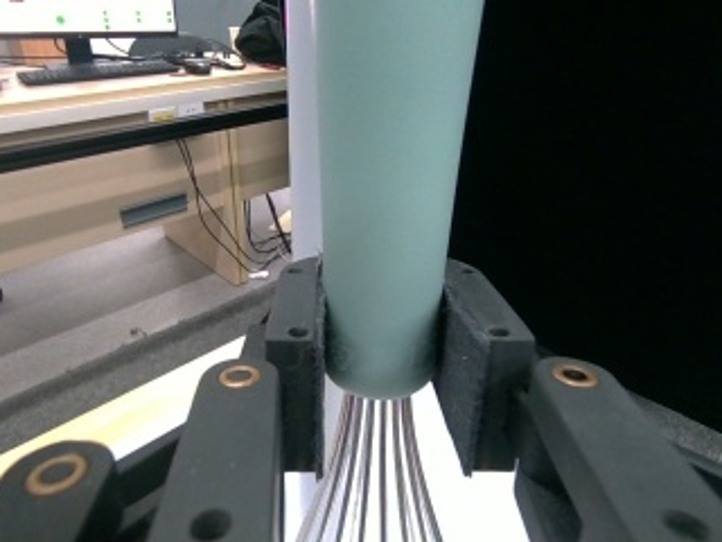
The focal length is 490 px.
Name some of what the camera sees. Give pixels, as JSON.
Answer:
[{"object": "wires", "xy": [371, 475]}]

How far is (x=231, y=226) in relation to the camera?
1684 millimetres

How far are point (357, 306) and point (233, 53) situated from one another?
186.5cm

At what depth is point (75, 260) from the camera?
6.275ft

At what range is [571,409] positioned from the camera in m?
0.066

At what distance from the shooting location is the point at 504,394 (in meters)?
0.080

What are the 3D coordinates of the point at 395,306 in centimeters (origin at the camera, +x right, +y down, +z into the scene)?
(0.6, 0.6, 8.9)

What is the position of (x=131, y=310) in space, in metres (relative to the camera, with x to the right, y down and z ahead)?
(-0.798, 0.138, 1.651)

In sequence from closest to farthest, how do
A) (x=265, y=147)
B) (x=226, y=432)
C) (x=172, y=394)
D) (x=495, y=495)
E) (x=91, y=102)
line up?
(x=226, y=432), (x=495, y=495), (x=172, y=394), (x=91, y=102), (x=265, y=147)

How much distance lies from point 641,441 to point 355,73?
62mm

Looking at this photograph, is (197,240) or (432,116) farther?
(197,240)

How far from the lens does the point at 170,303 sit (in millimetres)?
1695

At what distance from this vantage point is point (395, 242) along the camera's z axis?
8.4cm

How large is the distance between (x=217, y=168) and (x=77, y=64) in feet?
1.776

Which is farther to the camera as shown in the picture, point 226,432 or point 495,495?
point 495,495

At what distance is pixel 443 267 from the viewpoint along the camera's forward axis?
0.306 ft

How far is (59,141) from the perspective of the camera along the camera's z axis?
919 millimetres

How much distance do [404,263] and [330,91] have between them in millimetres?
31
